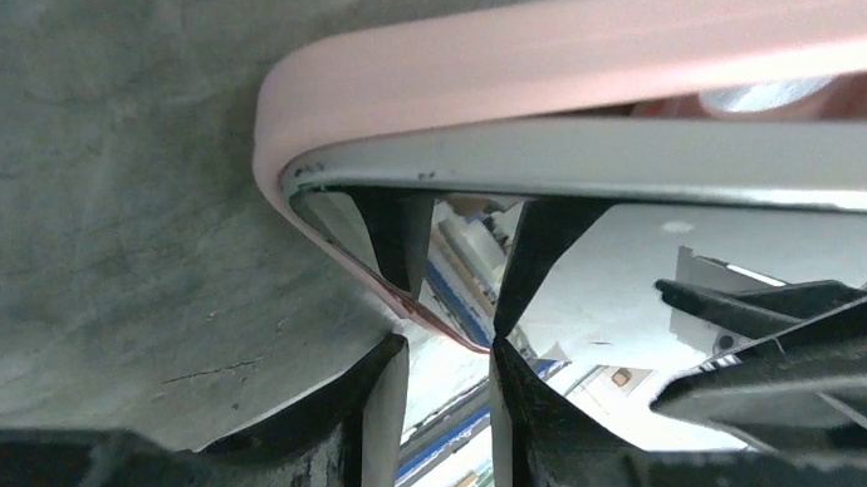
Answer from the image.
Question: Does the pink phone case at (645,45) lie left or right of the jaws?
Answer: Right.

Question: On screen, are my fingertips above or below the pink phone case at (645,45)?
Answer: Below.

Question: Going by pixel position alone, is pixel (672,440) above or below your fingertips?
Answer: Below.

